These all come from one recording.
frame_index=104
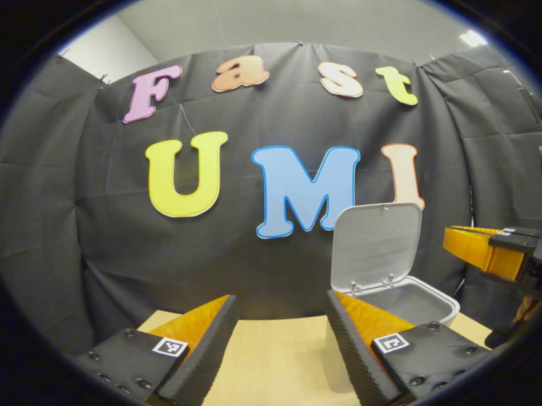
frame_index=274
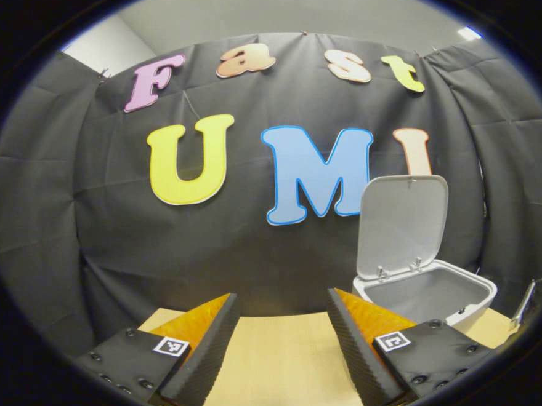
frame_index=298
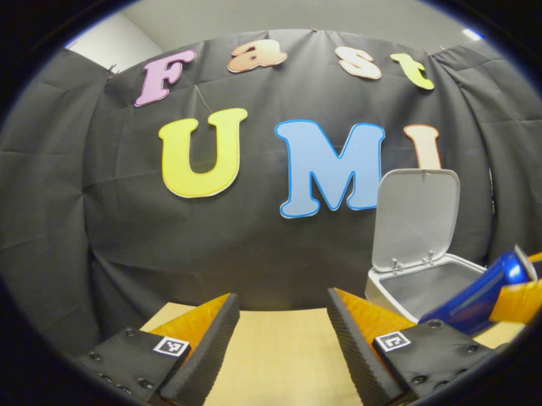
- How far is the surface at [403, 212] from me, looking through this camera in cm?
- 31.8 centimeters
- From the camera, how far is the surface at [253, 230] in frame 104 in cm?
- 66.6 centimeters
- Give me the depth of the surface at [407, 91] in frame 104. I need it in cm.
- 64.4 centimeters
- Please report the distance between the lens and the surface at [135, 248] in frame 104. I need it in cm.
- 65.8 centimeters
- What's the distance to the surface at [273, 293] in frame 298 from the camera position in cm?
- 61.8 centimeters
